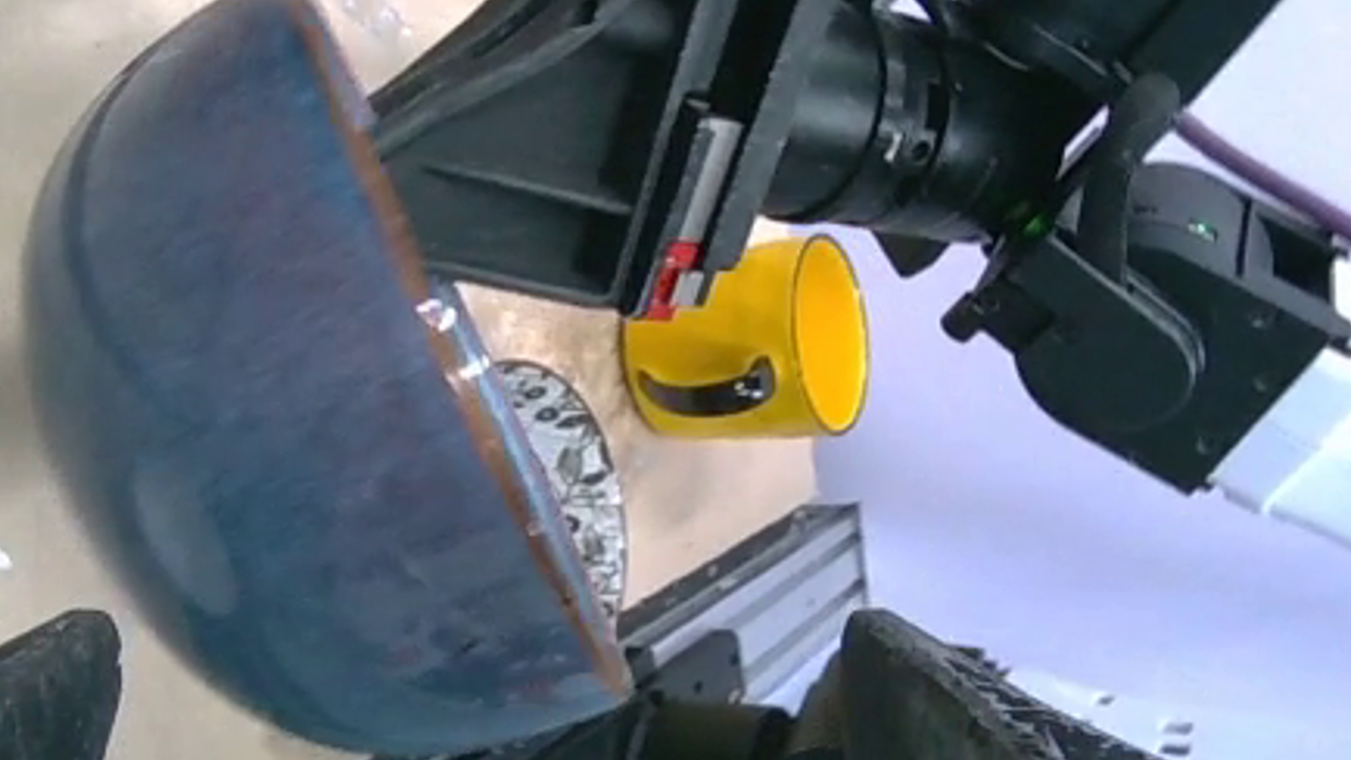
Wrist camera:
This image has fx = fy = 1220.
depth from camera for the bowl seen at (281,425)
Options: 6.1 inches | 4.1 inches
6.1 inches
